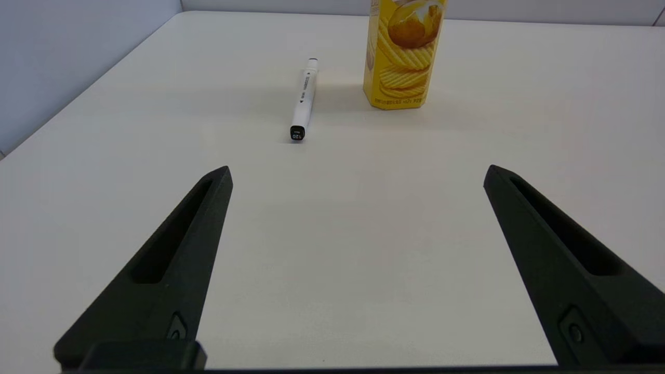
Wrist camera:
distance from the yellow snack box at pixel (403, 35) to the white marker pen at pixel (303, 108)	112 mm.
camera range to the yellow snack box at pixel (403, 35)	297 mm.
